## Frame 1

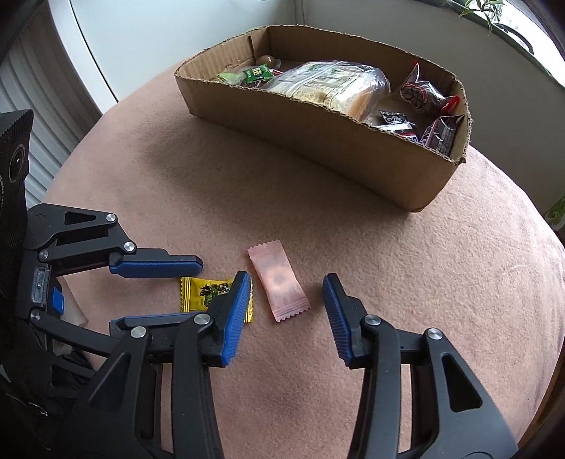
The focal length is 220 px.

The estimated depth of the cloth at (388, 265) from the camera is 13cm.
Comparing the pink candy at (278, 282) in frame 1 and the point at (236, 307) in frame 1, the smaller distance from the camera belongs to the point at (236, 307) in frame 1.
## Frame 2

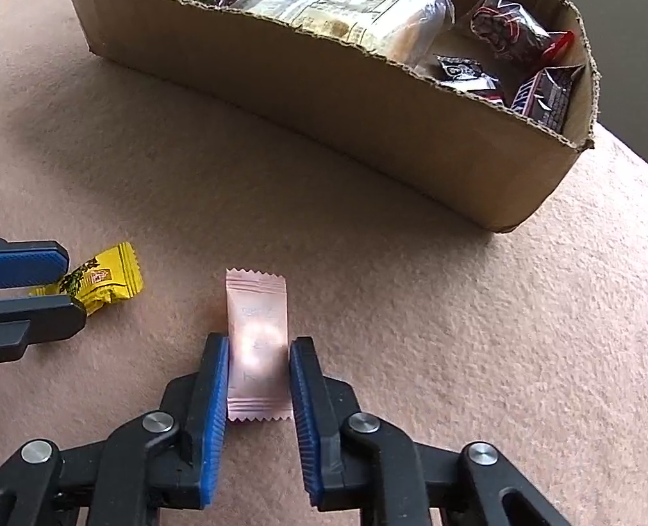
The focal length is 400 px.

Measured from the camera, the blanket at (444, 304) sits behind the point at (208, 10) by 3cm.
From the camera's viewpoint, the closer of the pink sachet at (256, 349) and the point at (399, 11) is the pink sachet at (256, 349).
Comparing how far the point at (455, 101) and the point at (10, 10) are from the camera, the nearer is the point at (455, 101).
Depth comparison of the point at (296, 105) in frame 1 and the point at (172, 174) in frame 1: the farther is the point at (172, 174) in frame 1.
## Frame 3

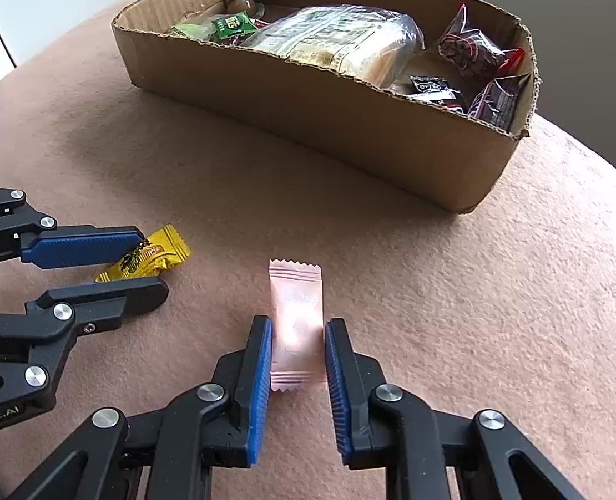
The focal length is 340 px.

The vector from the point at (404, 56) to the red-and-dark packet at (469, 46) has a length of 5cm.
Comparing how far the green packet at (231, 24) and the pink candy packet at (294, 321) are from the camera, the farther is the green packet.
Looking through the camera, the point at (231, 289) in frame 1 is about 10cm away.
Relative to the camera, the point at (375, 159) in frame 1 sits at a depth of 12cm.
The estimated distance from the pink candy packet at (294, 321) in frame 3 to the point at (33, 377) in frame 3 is 9cm.
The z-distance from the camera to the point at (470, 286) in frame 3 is 15cm.
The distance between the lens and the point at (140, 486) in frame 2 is 6cm.
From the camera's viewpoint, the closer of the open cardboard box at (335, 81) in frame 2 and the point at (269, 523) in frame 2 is the point at (269, 523) in frame 2.
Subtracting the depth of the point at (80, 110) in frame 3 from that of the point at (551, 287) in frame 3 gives -6cm.
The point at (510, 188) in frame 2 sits 13cm from the camera.
